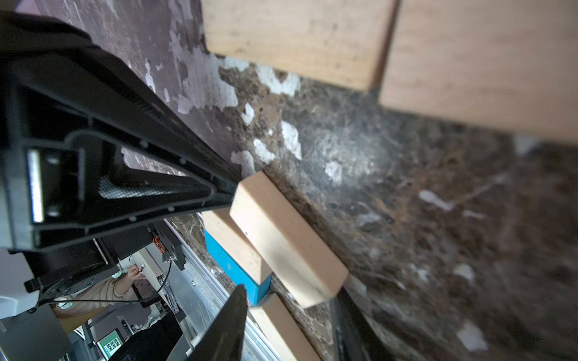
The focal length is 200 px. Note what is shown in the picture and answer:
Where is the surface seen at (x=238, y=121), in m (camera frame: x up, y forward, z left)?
(0.028, 0.100, 0.024)

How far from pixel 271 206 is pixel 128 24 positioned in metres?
0.16

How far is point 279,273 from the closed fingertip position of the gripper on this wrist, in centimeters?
1.0

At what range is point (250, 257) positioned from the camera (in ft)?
0.38

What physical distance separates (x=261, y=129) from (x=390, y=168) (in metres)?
0.06

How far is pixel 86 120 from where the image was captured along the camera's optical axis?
64 mm

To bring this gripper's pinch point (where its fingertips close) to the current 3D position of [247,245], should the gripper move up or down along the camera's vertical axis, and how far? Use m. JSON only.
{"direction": "up", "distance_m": 0.018}

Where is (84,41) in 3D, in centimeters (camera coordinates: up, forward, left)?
(5.1, 7.8, 7.9)

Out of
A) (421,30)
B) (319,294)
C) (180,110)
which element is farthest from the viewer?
(180,110)

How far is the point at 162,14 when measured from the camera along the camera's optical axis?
0.354ft

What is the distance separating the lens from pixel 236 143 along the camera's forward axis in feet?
0.36

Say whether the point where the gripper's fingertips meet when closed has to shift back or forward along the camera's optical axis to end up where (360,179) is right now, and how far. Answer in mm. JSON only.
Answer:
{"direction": "back", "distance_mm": 27}

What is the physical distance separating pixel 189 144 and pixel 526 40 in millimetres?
95

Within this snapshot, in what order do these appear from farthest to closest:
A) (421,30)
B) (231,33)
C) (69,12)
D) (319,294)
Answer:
(69,12)
(319,294)
(231,33)
(421,30)

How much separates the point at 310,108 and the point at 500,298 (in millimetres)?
75

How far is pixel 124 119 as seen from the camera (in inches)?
2.72

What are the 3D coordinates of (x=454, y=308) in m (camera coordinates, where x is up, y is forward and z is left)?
(-0.038, 0.064, -0.053)

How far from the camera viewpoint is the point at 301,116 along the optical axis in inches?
2.95

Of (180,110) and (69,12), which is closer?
(180,110)

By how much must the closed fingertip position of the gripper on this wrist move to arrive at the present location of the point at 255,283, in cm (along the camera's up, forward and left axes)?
(-1.0, 3.3, 2.1)

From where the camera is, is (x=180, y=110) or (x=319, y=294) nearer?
(x=319, y=294)

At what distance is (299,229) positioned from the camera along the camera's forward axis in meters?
0.09

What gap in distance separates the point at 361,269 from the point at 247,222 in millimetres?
55

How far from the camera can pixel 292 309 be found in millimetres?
138

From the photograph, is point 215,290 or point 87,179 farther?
point 215,290

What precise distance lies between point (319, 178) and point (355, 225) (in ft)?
0.07

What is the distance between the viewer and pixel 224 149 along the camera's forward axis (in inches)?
4.70
